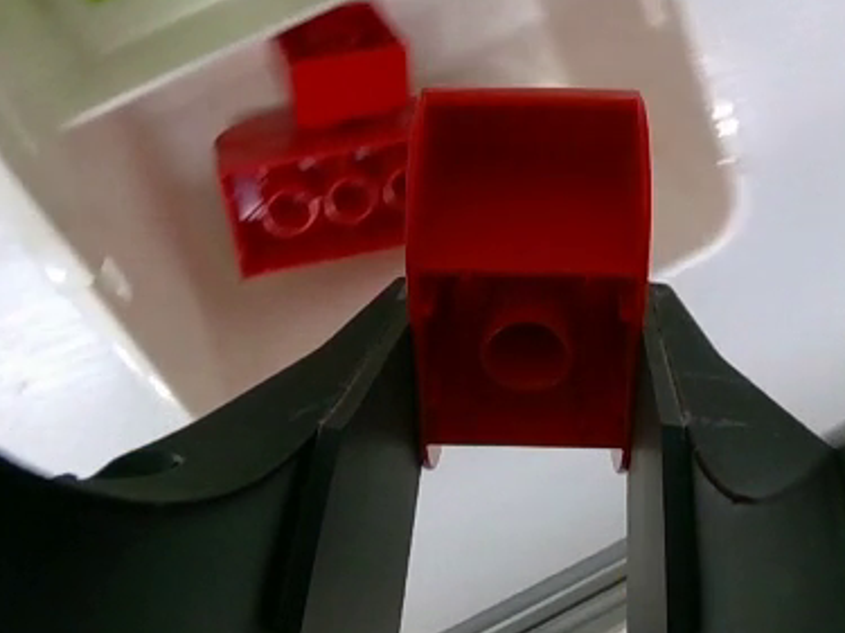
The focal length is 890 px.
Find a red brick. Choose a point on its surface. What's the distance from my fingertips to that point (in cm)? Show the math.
Where the fingertips would meet: pixel (513, 303), depth ≈ 14.9 cm
Red brick: pixel (528, 230), depth ≈ 12.0 cm
Ahead = object depth − fingertip depth = 12.0 − 14.9 = -2.9 cm
Right of the fingertips ≈ 0.3 cm
Down from the fingertips ≈ -1.3 cm
Straight-line distance = √(ahead² + right² + down²) = √((-2.9)² + 0.3² + (-1.3)²) = 3.2 cm
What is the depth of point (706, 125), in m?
0.213
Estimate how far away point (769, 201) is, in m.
0.344
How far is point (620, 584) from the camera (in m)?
0.395
